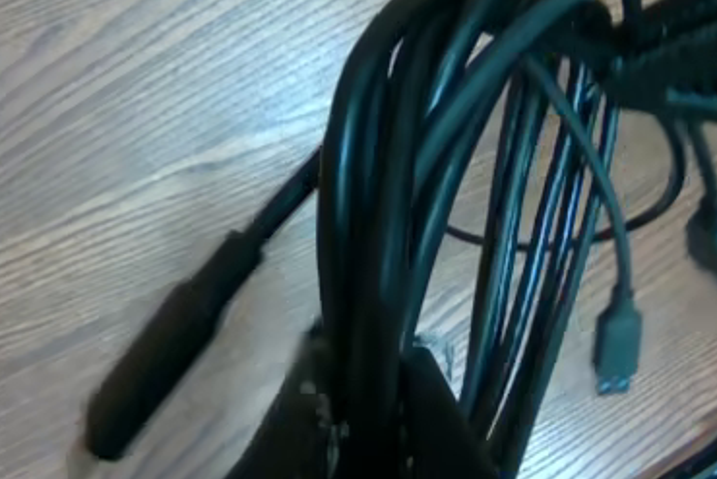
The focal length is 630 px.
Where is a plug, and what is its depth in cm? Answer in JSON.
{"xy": [617, 340], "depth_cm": 47.6}
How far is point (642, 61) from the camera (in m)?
0.15
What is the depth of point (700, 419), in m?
0.49
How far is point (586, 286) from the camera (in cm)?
47.9
